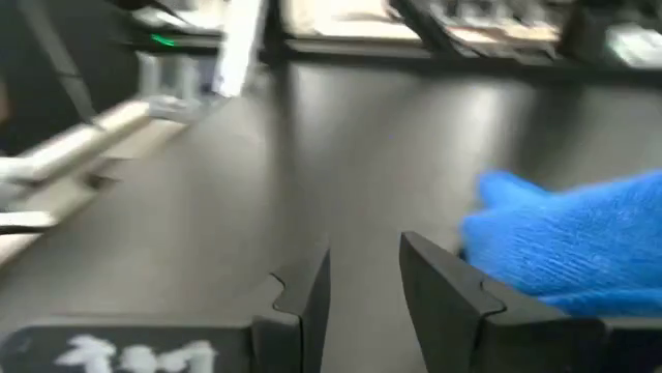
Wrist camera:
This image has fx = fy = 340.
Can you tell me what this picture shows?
A black two-fingered gripper is held over a dark, smooth tabletop with a bright blue cloth on the right and blurry equipment in the background.
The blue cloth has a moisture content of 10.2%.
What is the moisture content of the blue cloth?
The blue cloth's moisture content is 10.2%.
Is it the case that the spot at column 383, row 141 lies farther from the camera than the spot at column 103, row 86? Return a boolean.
False
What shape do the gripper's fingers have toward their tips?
Tapered and wedge-like
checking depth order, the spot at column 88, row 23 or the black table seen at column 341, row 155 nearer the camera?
black table seen at column 341, row 155
